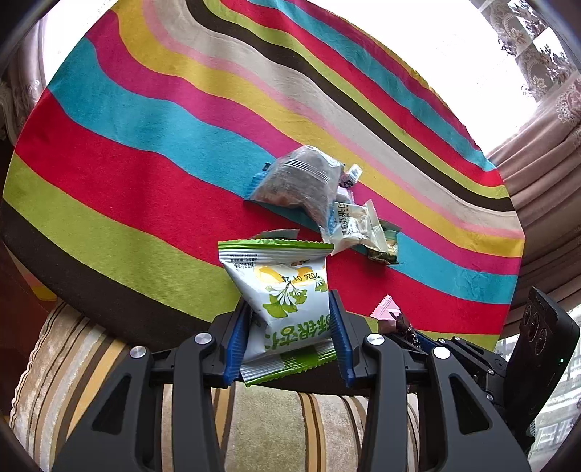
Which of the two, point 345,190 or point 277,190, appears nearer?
point 277,190

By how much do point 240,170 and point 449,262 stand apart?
376 mm

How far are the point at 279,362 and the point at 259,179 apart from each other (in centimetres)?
15.5

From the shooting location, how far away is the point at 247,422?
10.6cm

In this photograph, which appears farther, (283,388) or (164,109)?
(164,109)

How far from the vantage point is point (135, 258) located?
0.443ft

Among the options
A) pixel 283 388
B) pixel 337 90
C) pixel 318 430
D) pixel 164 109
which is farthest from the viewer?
pixel 337 90

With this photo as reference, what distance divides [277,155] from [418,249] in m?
0.243

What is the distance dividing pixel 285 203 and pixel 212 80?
0.187 m

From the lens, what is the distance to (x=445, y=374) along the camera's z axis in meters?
0.052

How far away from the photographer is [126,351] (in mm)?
112

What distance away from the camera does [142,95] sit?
165 mm

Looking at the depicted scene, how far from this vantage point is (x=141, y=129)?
16.1 cm

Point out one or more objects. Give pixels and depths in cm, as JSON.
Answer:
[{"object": "white-and-green snack packet", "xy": [283, 286], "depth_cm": 9.5}, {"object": "striped table", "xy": [145, 120], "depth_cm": 16.4}]

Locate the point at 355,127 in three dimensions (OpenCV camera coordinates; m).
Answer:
(0.104, -0.184, 0.319)

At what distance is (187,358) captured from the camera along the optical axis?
0.209ft

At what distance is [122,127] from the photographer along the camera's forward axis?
0.501 ft

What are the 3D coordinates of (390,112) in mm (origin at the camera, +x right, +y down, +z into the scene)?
(211, -275, 383)
